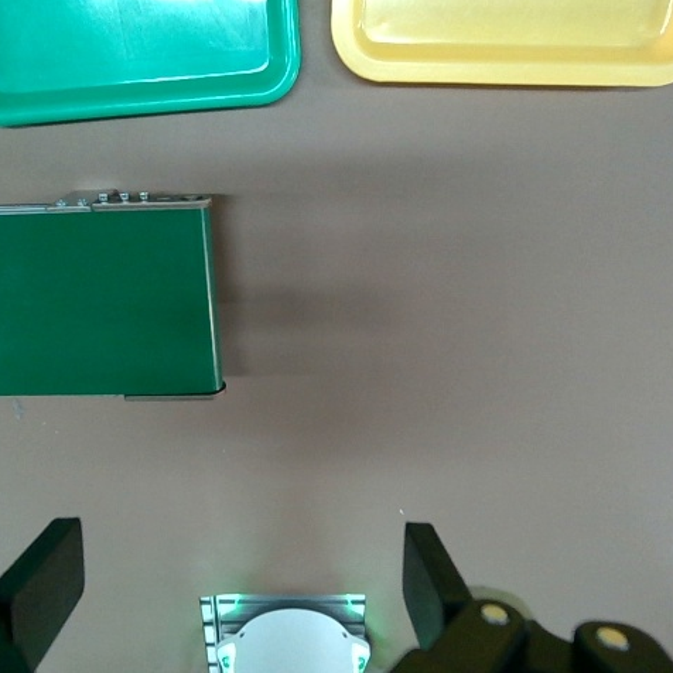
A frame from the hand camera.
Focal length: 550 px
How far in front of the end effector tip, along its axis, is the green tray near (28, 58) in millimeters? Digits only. 267
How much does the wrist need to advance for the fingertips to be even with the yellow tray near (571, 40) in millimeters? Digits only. 253
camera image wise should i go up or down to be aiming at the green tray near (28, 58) up
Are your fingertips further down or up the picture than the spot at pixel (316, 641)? up
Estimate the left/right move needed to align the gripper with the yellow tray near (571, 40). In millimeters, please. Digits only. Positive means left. -219
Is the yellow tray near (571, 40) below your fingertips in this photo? no
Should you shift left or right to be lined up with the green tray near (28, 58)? left
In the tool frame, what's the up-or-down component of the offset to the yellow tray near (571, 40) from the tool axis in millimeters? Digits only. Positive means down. -244
